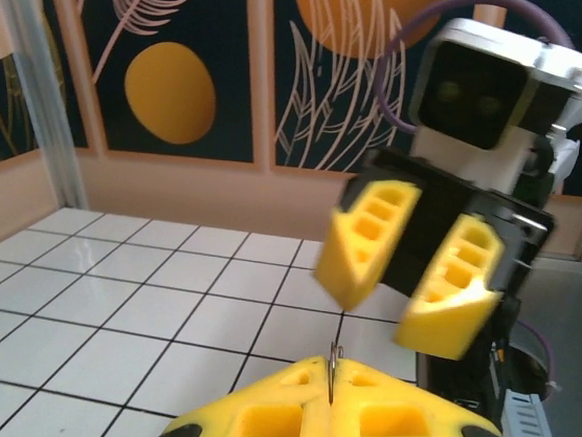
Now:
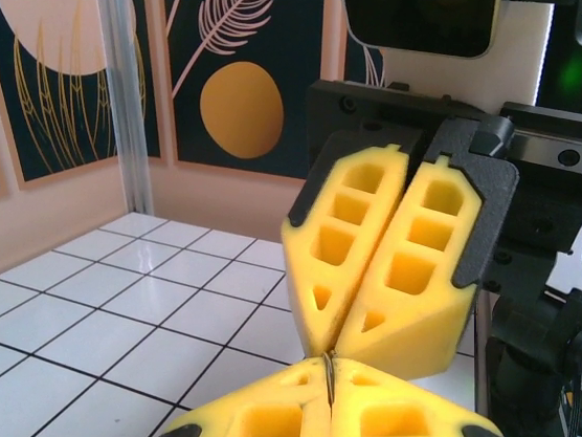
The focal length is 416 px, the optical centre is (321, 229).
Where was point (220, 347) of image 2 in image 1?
[166, 342]
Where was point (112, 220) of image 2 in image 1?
[41, 218]
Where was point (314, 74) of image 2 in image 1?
[243, 57]
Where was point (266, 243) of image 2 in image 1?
[210, 230]
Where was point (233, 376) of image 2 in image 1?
[182, 370]
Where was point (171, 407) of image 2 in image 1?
[118, 409]
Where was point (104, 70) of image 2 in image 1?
[10, 56]
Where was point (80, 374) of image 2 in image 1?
[17, 387]
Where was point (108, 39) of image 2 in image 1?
[10, 19]
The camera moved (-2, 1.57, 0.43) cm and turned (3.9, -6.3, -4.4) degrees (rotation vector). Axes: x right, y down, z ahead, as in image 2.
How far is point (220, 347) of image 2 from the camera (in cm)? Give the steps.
In image 1: (166, 342)
Lens distortion: small
Corrected for the turn = (166, 342) rotated by (-3.9, 6.3, 4.4) degrees = (205, 358)
Disparity in x = 205 - 220 = -15 px
Pixels from centre = 205 - 321 = -116 px
Depth = (focal length × move right - pixels from centre × move ahead) / disparity = (416 × (-2) - (-116) × 0.43) / (-15) = (-832 - (-49.88)) / (-15) = -782.12 / (-15) = 52.1 cm
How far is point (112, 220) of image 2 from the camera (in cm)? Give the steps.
In image 1: (41, 218)
Lens distortion: small
Corrected for the turn = (41, 218) rotated by (-3.9, 6.3, 4.4) degrees = (104, 228)
Disparity in x = 104 - 112 = -8 px, too small to triangulate
Estimated depth ≈ 85.9 cm
